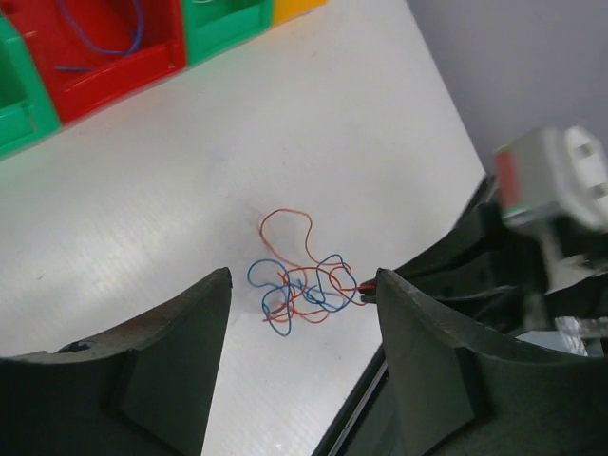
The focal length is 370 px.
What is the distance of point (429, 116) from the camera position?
0.63 m

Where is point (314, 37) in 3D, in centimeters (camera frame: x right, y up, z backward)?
(1.1, 25.5, -48.1)

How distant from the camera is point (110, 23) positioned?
1.042 feet

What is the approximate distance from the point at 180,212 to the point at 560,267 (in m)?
0.29

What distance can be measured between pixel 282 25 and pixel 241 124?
0.15 m

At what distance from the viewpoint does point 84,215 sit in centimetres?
29.1

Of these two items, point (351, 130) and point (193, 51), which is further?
point (351, 130)

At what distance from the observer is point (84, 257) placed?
28.7 cm

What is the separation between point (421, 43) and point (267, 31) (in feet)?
1.12

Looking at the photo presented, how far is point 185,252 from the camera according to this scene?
0.34 meters

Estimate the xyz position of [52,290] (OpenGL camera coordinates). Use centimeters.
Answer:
(-18.7, -4.1, -27.2)

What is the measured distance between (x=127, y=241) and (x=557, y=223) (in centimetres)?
29.7

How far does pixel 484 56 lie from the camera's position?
66.1cm

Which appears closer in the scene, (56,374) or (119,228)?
(56,374)

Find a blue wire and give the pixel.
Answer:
[101,50]

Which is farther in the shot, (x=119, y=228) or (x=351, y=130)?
(x=351, y=130)

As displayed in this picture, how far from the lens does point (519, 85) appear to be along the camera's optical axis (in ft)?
2.16

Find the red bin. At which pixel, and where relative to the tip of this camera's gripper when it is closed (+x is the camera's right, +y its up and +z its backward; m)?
[142,71], offset (-0.129, 0.147, -0.147)

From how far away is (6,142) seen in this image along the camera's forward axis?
23.9 cm

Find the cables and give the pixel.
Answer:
(299, 283)
